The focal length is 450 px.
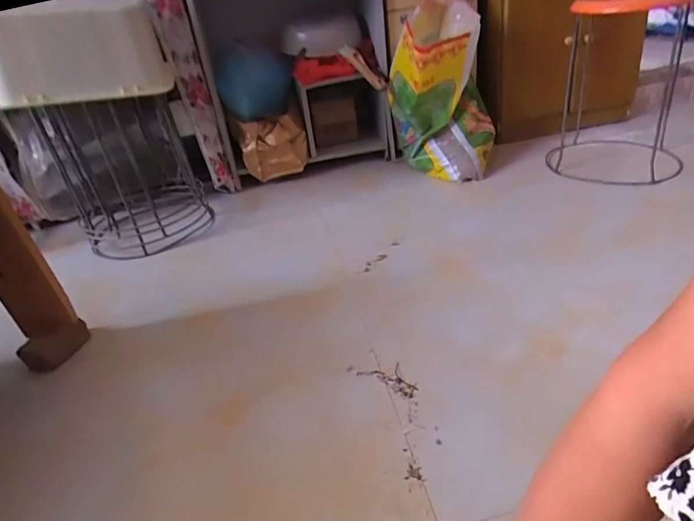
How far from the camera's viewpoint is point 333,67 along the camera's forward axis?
3.722 feet

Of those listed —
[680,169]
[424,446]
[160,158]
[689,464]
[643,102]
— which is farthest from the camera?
[643,102]

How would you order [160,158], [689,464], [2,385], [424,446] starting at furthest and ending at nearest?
[160,158]
[2,385]
[424,446]
[689,464]

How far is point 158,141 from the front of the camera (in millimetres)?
1213

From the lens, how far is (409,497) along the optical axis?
21.64 inches

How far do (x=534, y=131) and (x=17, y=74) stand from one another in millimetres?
1305

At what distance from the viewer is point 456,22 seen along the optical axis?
105.3 cm

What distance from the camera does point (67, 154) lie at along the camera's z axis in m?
1.11

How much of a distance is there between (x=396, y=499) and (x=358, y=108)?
1032 millimetres

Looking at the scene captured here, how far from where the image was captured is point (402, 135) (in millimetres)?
1285

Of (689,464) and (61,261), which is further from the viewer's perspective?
(61,261)

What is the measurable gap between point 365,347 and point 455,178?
2.023 feet

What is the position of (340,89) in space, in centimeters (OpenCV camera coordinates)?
(-1.8, -46.8, 123.5)

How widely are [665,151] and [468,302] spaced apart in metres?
0.73

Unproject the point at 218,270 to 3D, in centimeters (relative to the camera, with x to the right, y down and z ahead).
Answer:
(-30.8, 2.5, 107.8)

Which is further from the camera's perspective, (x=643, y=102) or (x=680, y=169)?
(x=643, y=102)

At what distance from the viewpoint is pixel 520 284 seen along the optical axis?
91.1 cm

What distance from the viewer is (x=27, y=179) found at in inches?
48.91

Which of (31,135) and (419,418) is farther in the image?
(31,135)

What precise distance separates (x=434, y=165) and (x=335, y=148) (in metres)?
0.31

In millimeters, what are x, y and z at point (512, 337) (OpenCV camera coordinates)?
(274, 127, 747)

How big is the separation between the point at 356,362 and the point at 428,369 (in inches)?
4.63

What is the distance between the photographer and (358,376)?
0.72 m
